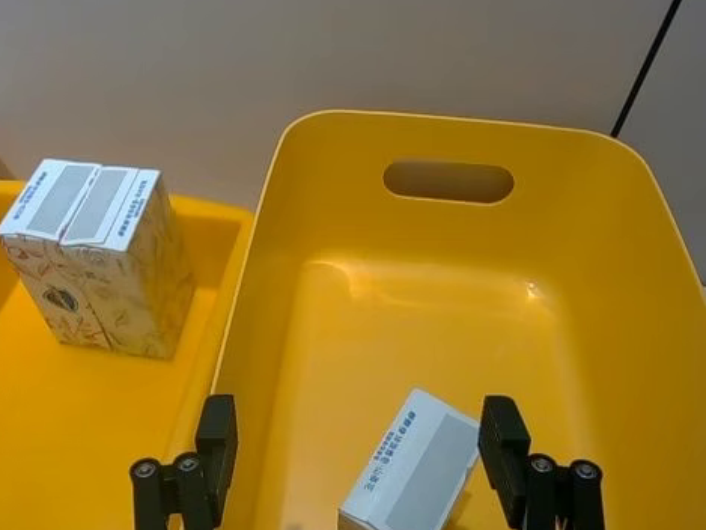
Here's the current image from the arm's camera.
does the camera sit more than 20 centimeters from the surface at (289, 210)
Yep
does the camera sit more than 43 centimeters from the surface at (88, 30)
Nope
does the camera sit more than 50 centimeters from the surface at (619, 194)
Nope
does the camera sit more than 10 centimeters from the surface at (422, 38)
Yep
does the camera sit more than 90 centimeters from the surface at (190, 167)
Nope
